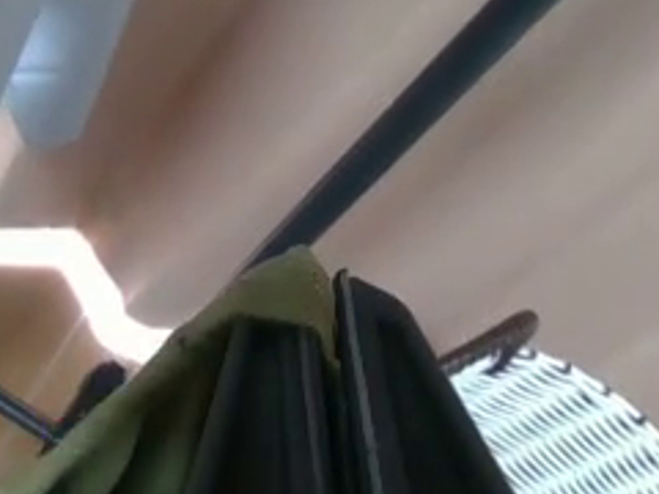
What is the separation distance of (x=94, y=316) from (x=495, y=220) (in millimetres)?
445

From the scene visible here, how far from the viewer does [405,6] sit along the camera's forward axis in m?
0.76

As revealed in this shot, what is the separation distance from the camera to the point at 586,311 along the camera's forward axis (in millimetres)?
880

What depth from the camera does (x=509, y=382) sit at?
0.68 metres

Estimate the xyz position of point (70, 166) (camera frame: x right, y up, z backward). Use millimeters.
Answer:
(-266, 82, -913)

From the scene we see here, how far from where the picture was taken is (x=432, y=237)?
89.5 centimetres

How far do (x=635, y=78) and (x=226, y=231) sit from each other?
16.76 inches

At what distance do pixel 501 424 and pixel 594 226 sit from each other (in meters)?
0.23

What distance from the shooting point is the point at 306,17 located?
782 mm

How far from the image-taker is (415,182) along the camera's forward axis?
2.824 feet

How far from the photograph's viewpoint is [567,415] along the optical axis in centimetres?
68.2

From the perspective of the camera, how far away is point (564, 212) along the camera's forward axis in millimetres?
835

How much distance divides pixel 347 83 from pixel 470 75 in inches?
15.83

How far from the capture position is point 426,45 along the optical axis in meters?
0.77

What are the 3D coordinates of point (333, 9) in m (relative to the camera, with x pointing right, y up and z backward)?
(0.002, 0.195, -0.772)

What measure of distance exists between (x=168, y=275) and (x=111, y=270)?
69mm

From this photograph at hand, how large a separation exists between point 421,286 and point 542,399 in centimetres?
26.7

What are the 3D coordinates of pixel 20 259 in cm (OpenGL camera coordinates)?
(-33.6, -1.4, -95.2)
